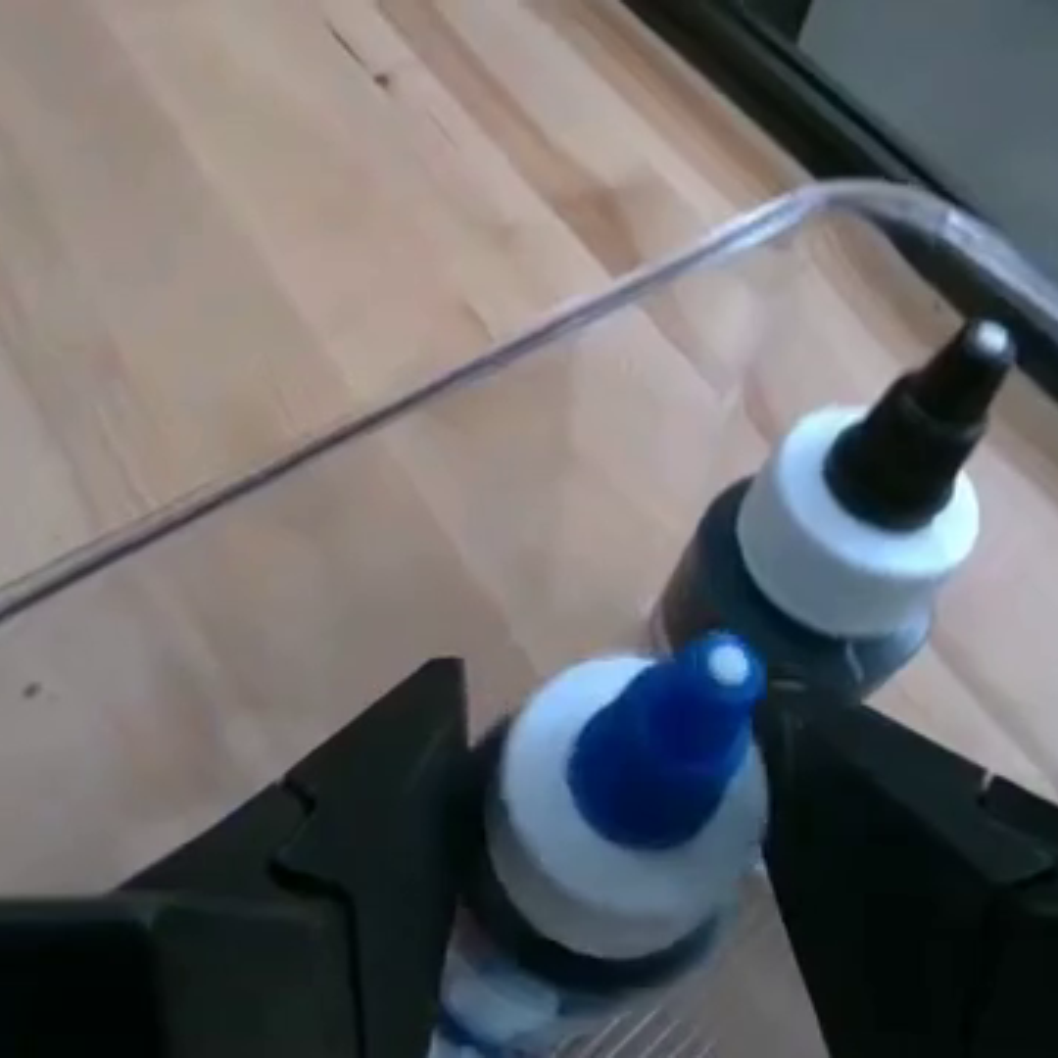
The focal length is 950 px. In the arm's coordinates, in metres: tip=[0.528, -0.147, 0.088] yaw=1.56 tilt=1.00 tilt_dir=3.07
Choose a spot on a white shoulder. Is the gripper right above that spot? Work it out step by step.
White shoulder: pixel (568, 862)
Spot straight below the gripper: (615, 694)
Offset right in the image ≈ -0.007 m
Offset up in the image ≈ -0.022 m
Image right, in the arm's axes = (cos(yaw), sin(yaw)) = (cos(1.56), sin(1.56)) = (0.011, 1.000)
Image up, in the arm's axes = (-sin(yaw), cos(yaw)) = (-1.000, 0.011)
Move = offset right × image right + offset up × image up = -0.007 × (0.011, 1.000) + (-0.022) × (-1.000, 0.011) = (0.022, -0.007) m
Target = tip + move = (0.528, -0.147) + (0.022, -0.007) = (0.550, -0.154) m
Length of the move = √(0.022² + (-0.007)²) = 0.023 m
Lined up (within 0.02 m)? 0.023 ≥ 0.02, so no
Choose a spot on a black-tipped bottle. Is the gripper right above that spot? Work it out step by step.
Black-tipped bottle: pixel (865, 530)
Spot straight below the gripper: (615, 694)
Offset right in the image ≈ 0.029 m
Offset up in the image ≈ 0.017 m
Image right, in the arm's axes = (cos(yaw), sin(yaw)) = (cos(1.56), sin(1.56)) = (0.011, 1.000)
Image up, in the arm's axes = (-sin(yaw), cos(yaw)) = (-1.000, 0.011)
Move = offset right × image right + offset up × image up = 0.029 × (0.011, 1.000) + 0.017 × (-1.000, 0.011) = (-0.017, 0.029) m
Target = tip + move = (0.528, -0.147) + (-0.017, 0.029) = (0.511, -0.118) m
Length of the move = √((-0.017)² + 0.029²) = 0.034 m
Lined up (within 0.02 m)? 0.034 ≥ 0.02, so no
